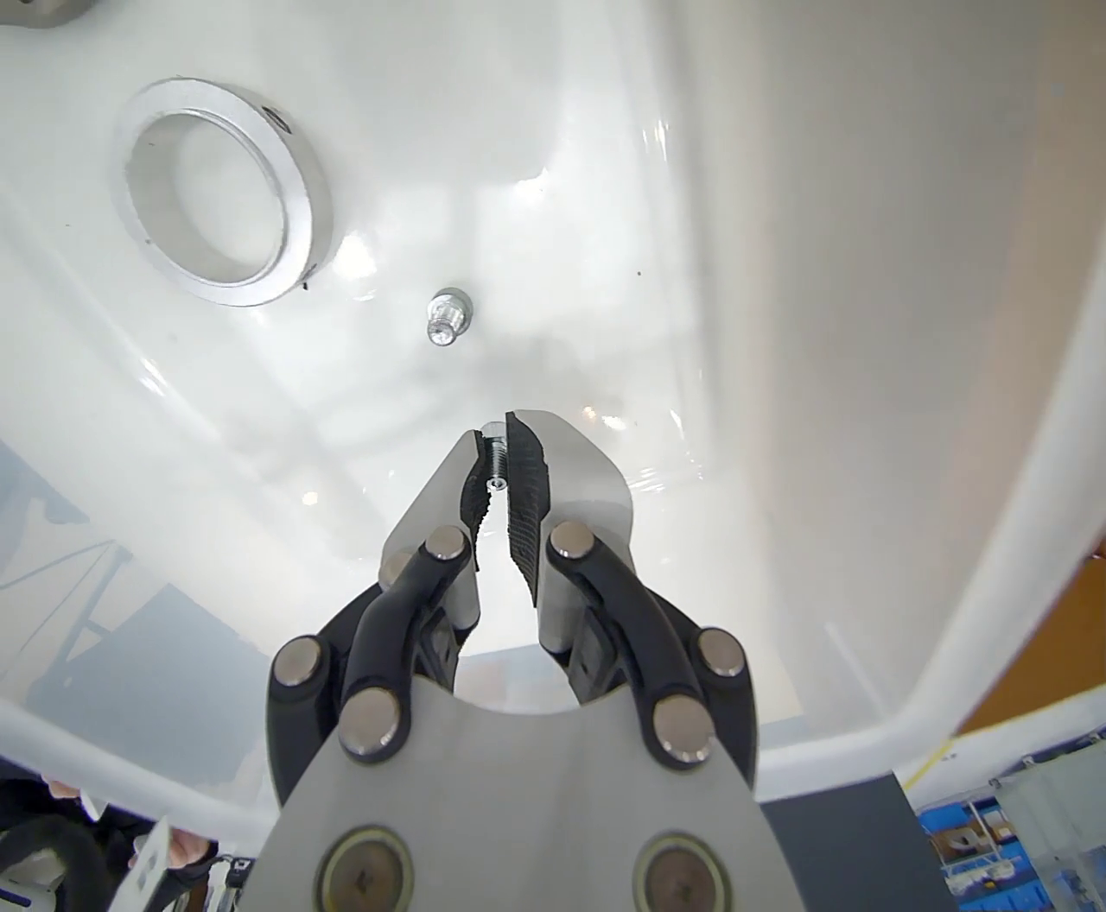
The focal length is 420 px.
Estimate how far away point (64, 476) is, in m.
0.16
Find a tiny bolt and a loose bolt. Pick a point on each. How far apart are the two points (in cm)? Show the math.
Tiny bolt: at (498, 463), depth: about 12.4 cm
Loose bolt: at (449, 316), depth: about 11.7 cm
Difference in the image plane: about 4.4 cm
Depth difference = 12.4 - 11.7 = 0.7 cm
Distance = sqrt(difference in the image plane^2 + depth difference^2) = sqrt(4.4^2 + 0.7^2) = 4.5 cm
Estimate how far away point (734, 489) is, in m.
0.16
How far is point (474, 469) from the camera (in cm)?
11.0
